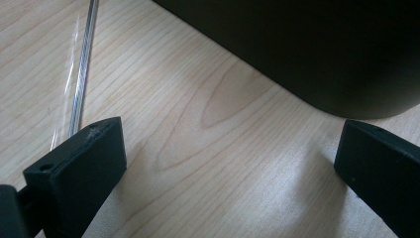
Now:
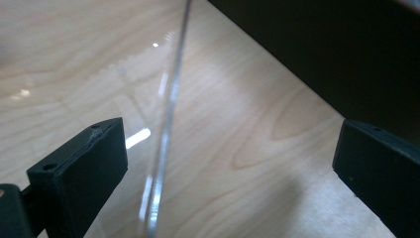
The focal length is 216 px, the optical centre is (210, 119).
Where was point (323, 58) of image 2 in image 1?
[243, 21]
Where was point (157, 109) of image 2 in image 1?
[61, 116]
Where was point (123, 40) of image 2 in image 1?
[16, 39]
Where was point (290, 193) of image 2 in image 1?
[227, 188]
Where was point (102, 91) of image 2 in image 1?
out of view
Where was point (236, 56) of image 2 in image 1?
[155, 37]
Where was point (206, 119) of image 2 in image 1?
[122, 118]
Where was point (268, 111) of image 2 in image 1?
[196, 95]
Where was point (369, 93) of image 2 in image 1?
[298, 54]
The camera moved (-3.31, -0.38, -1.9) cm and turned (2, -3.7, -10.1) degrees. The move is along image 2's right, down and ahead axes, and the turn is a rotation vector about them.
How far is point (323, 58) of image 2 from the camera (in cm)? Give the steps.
In image 1: (243, 21)
Lens distortion: small
Without the rotation = (243, 21) rotated by (-2, 3.7, 10.1) degrees = (273, 37)
Parallax in x = 273 - 323 = -50 px
Pixels from centre = 273 - 210 = 63 px
Depth = (focal length · move right - pixels from centre · move ahead) / parallax = (216 · (-3.31) - 63 · (-1.9)) / (-50) = (-714.96 - (-119.7)) / (-50) = -595.26 / (-50) = 11.9 cm
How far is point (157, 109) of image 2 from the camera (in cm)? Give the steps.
In image 1: (61, 116)
Lens distortion: small
Without the rotation = (61, 116) rotated by (-2, 3.7, 10.1) degrees = (83, 100)
Parallax in x = 83 - 157 = -74 px
Pixels from centre = 83 - 210 = -127 px
Depth = (focal length · move right - pixels from centre · move ahead) / parallax = (216 · (-3.31) - (-127) · (-1.9)) / (-74) = (-714.96 - 241.3) / (-74) = -956.26 / (-74) = 12.9 cm
